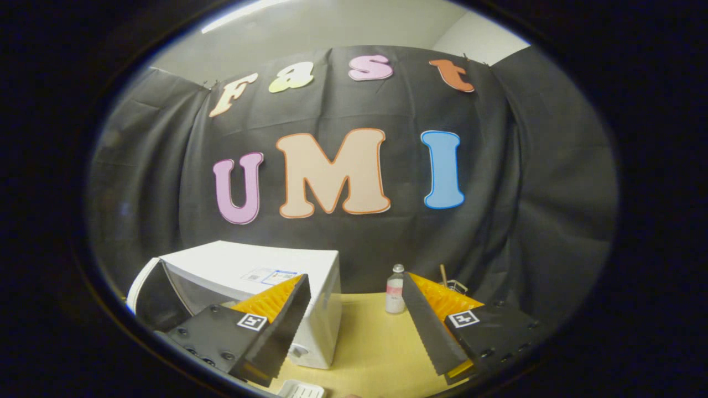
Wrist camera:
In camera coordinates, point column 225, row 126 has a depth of 22.9 in.
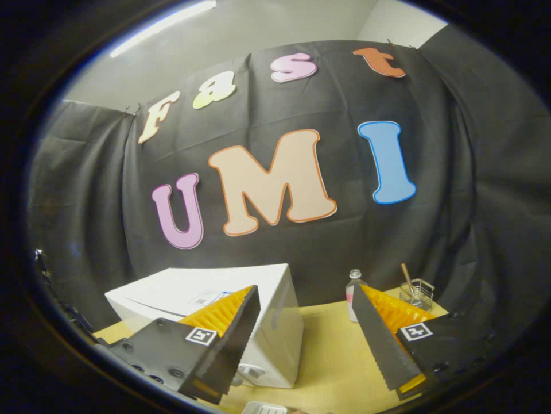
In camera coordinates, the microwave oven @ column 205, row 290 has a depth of 12.7 in.
